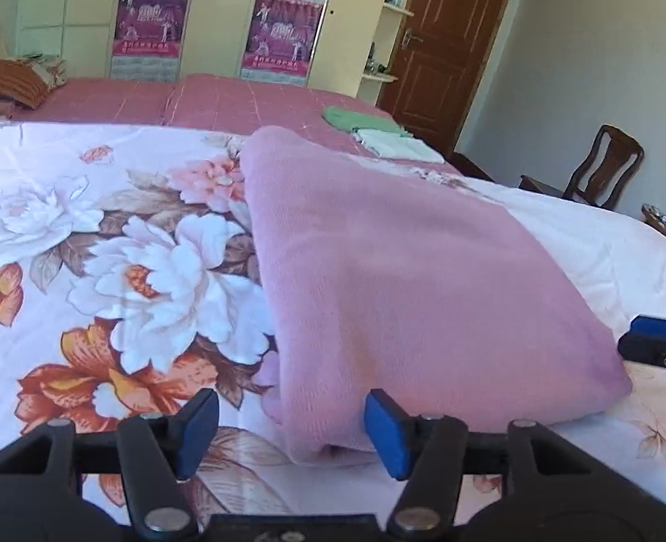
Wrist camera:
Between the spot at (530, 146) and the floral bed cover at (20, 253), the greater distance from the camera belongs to the spot at (530, 146).
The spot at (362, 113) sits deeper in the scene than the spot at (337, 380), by 1.38 meters.
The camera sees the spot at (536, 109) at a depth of 2.52 meters.
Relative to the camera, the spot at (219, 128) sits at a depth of 1.11 meters.
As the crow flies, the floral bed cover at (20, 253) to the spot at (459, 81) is 3.26 meters.
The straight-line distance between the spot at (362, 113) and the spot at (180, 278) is 1.47 meters.
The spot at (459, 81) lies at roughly 2.90 meters from the camera.
